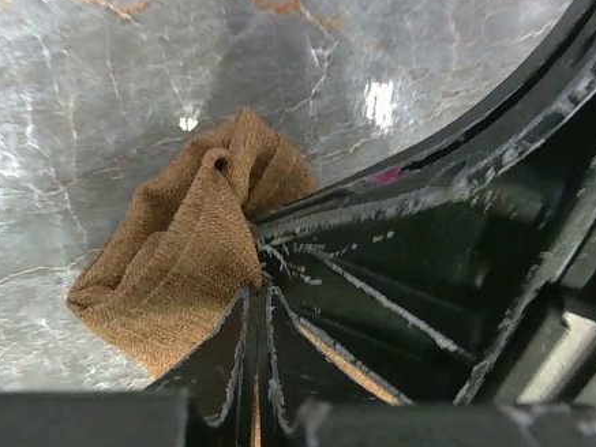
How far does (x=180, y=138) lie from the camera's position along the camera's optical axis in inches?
6.63

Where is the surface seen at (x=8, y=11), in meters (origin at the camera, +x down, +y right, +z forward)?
(-0.057, -0.078, 0.139)

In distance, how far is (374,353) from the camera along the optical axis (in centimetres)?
13.4

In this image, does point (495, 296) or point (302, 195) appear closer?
point (495, 296)

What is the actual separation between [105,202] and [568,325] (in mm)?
129

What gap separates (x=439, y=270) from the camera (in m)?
0.118

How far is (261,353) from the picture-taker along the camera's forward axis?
9.8 cm

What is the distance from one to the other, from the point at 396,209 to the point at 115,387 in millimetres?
124

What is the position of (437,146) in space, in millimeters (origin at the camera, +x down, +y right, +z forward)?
(-19, 35, 138)

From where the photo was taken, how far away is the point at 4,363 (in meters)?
0.164

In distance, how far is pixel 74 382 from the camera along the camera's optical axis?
0.176 metres

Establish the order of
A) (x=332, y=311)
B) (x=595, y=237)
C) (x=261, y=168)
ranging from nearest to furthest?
1. (x=595, y=237)
2. (x=332, y=311)
3. (x=261, y=168)

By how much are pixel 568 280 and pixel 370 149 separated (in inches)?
4.27

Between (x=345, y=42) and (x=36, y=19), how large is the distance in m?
0.097

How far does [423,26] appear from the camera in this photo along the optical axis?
0.639 feet

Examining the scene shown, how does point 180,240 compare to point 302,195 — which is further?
point 302,195

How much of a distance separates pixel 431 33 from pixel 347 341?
121 millimetres

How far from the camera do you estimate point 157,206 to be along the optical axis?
155 mm

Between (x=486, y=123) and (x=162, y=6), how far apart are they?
0.097m

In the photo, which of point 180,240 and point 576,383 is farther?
point 180,240

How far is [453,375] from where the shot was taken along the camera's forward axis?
12.3 centimetres

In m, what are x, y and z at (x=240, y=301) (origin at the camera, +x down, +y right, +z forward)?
(0.019, -0.014, 0.130)

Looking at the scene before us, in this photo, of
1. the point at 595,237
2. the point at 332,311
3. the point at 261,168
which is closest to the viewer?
the point at 595,237
